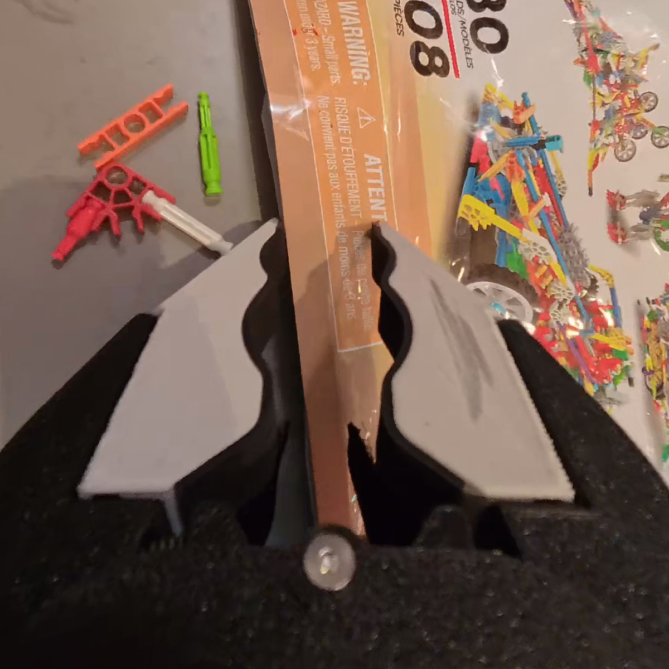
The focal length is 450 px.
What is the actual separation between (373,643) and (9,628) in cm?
4.0

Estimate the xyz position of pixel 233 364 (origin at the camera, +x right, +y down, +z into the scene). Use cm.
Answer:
(-1.9, 0.5, 8.4)

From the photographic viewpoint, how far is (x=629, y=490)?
0.067 m

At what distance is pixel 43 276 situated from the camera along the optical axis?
141mm

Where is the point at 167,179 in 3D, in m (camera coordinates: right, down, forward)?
(-0.058, -0.055, 0.151)

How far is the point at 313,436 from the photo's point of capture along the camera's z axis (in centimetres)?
15.3

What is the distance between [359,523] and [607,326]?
138mm

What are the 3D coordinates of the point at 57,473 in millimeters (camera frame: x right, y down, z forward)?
(-40, 19, 68)

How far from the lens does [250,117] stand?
15.8cm

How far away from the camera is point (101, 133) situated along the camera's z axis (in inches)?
5.41

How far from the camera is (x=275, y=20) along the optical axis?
140 mm

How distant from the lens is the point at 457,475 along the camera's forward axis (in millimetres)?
68

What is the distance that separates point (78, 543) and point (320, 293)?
0.102 m

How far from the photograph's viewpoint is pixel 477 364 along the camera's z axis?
0.278 ft

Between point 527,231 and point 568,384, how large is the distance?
4.94 inches

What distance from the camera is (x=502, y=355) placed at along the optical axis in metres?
0.087
